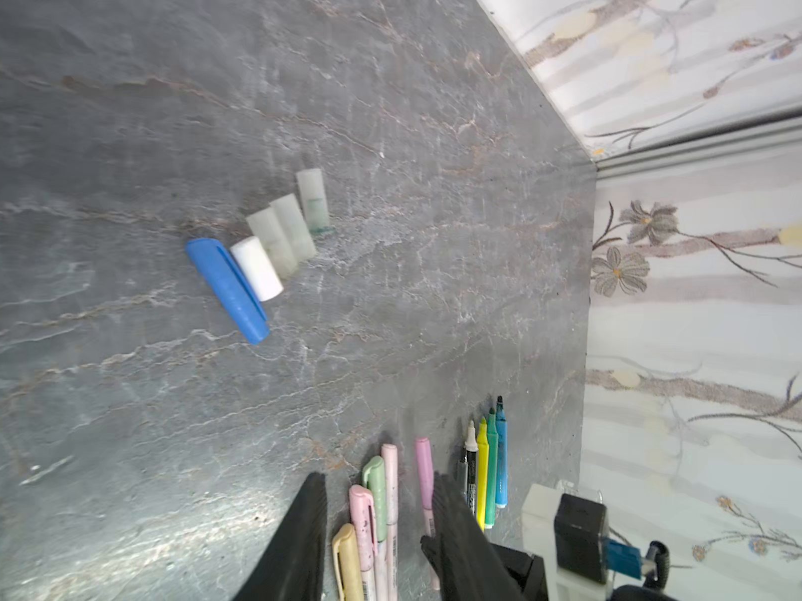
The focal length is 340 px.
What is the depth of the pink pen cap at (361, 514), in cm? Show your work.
Real span ≈ 6.0 cm
Opposite edges: (359, 485), (367, 569)
Span in the image = √((367 - 359)² + (569 - 485)²) = 84 px
Distance = focal length · real span / span in the image = 340 · 6.0 / 84 = 24.3 cm
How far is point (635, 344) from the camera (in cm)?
68.5
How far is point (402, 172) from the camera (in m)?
0.275
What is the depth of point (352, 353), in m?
0.244
